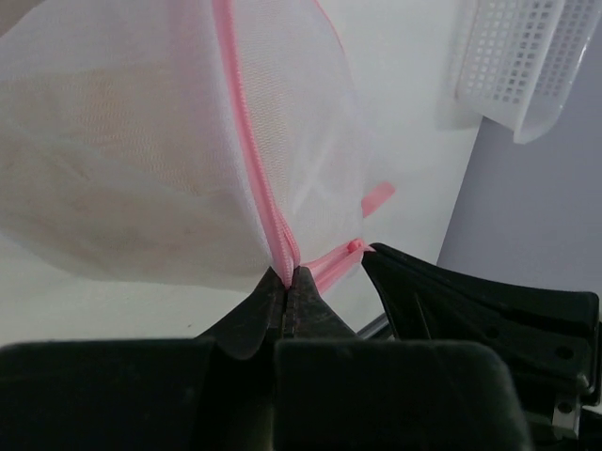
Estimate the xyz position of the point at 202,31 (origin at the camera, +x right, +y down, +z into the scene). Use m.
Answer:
(-0.049, -0.098, 0.179)

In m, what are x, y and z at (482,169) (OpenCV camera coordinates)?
(0.354, -0.122, 0.726)

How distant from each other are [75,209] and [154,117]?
0.067m

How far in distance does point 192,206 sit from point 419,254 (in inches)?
21.68

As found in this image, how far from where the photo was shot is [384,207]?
19.70 inches

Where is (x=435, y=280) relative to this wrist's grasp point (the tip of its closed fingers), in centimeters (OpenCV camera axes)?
(8.3, 1.3, 6.3)

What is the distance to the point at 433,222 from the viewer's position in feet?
2.221

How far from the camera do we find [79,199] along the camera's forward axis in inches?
7.78

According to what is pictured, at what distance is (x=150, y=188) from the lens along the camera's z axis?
0.204m

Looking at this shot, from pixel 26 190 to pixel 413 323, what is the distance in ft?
0.744

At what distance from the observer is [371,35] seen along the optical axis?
0.343 meters

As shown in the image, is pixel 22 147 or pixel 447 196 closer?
pixel 22 147

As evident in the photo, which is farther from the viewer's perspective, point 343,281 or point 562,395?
point 343,281

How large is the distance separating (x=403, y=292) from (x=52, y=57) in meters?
0.220

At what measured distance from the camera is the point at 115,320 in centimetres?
25.4

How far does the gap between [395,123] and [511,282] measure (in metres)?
0.492

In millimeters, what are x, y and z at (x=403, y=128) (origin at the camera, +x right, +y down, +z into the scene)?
(125, -128, 457)

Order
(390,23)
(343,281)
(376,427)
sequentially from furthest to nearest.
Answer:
1. (343,281)
2. (390,23)
3. (376,427)

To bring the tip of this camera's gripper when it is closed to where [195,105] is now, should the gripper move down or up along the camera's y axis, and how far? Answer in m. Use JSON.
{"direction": "up", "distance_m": 0.080}

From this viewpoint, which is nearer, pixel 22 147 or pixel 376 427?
pixel 376 427

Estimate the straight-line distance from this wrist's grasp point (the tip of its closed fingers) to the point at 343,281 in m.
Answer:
0.354

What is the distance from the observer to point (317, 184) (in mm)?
259

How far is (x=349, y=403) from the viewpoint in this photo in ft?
0.100

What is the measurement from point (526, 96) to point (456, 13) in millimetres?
133

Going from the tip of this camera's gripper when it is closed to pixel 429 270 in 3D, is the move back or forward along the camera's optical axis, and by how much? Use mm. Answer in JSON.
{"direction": "forward", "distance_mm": 66}

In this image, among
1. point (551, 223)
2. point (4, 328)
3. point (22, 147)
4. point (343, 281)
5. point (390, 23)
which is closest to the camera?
point (22, 147)

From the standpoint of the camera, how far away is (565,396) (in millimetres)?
178
